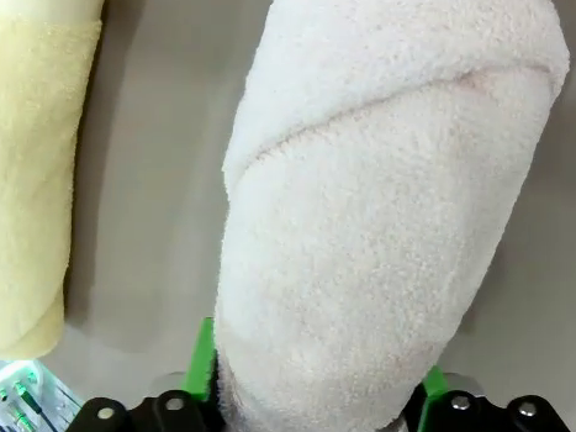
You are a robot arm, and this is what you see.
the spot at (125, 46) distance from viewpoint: 19.6 cm
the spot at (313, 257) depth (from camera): 9.3 cm
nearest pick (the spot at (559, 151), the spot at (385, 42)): the spot at (385, 42)
